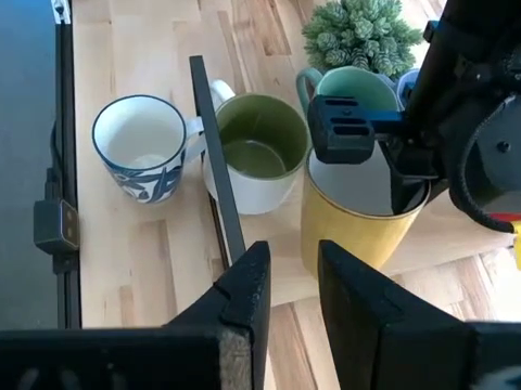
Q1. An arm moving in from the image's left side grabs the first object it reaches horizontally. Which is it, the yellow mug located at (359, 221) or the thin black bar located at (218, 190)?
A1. The thin black bar.

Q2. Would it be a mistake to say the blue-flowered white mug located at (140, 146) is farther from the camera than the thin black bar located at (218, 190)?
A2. No.

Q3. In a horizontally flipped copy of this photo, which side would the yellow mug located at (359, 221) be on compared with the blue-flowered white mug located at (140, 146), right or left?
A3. Left.

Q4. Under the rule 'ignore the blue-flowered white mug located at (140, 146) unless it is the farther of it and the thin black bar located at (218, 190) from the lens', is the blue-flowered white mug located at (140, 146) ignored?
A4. No.

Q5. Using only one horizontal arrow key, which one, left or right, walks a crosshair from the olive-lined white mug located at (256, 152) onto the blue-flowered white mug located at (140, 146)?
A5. Left.

